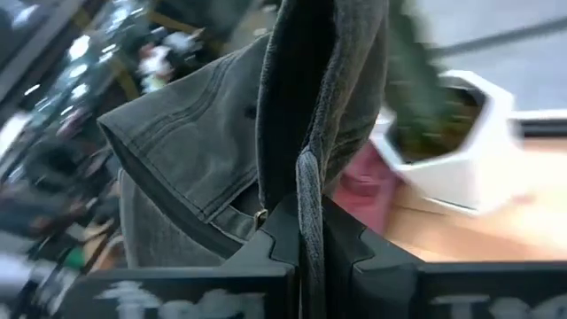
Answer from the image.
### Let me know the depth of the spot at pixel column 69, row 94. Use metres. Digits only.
3.365

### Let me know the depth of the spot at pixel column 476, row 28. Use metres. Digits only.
1.707

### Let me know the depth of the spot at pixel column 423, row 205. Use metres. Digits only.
0.436

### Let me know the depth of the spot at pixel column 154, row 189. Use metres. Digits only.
0.161

